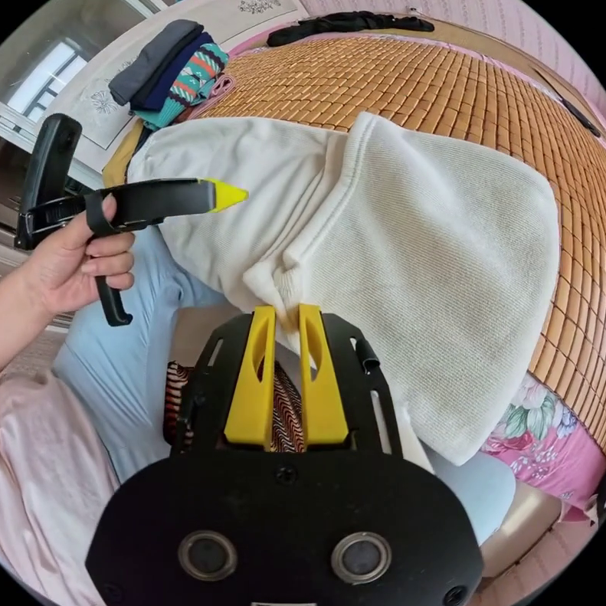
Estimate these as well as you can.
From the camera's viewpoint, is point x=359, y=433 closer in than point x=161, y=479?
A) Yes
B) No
B
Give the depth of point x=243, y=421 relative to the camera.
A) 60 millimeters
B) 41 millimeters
A
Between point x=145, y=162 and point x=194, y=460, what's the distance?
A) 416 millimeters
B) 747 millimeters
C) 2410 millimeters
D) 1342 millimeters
B
